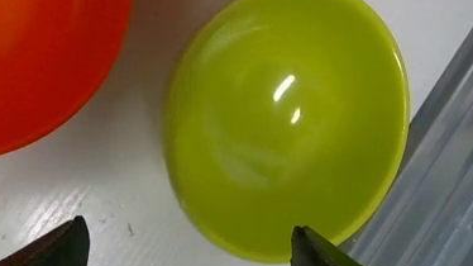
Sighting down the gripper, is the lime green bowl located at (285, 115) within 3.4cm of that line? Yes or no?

no

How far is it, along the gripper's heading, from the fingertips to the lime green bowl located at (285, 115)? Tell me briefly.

The lime green bowl located at (285, 115) is 8.6cm ahead.

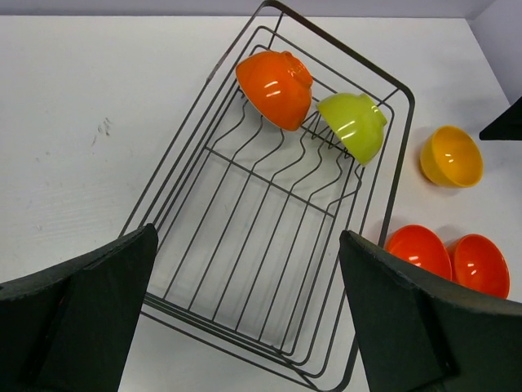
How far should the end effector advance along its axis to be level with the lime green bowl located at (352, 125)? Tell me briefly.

About 24.1cm, forward only.

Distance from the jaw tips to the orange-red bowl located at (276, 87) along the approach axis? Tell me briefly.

Still 26.3cm.

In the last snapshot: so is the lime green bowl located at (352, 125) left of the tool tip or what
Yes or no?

no

